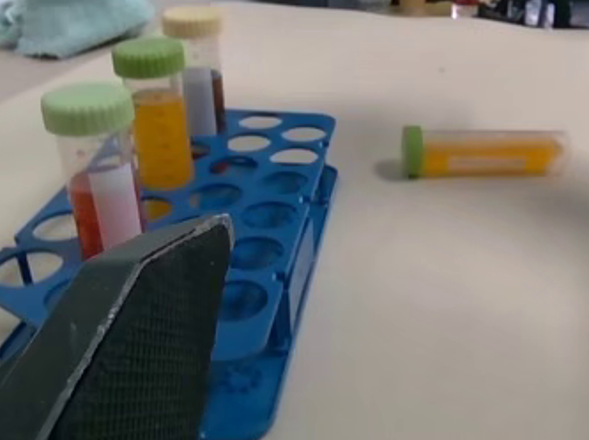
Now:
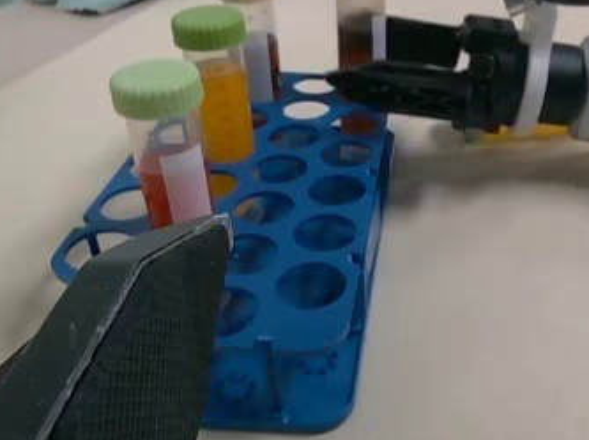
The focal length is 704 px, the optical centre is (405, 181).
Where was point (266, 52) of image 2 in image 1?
[209, 87]
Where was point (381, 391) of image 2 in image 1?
[303, 410]
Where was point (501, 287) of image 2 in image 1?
[430, 312]
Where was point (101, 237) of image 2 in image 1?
[32, 257]
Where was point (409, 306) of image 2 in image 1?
[339, 330]
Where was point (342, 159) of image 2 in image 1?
[277, 187]
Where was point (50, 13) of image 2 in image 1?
[8, 56]
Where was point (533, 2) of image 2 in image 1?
moved
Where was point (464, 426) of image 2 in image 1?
out of view
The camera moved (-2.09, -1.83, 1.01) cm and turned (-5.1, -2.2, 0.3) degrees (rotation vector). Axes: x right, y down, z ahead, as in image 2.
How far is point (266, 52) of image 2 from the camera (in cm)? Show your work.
Same point in image 1: (209, 87)
Lens distortion: small
With the camera's turn undone = (209, 87) rotated by (5.1, 2.2, -0.3) degrees = (234, 25)
Disparity in x = 234 − 266 = -32 px
Pixels from centre = 234 − 405 = -171 px
Depth = (focal length × move right − pixels from centre × move ahead) / disparity = (704 × (-2.09) − (-171) × 1.01) / (-32) = (-1471.36 − (-172.71)) / (-32) = -1298.65 / (-32) = 40.6 cm
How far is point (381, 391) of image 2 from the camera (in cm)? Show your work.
Same point in image 1: (303, 410)
Lens distortion: small
With the camera's turn undone = (303, 410) rotated by (5.1, 2.2, -0.3) degrees = (334, 342)
Disparity in y = 342 − 391 = -49 px
Pixels from centre = 342 − 181 = 161 px
Depth = (focal length × move down − pixels from centre × move ahead) / disparity = (704 × (-1.83) − 161 × 1.01) / (-49) = (-1288.32 − 162.61) / (-49) = -1450.93 / (-49) = 29.6 cm
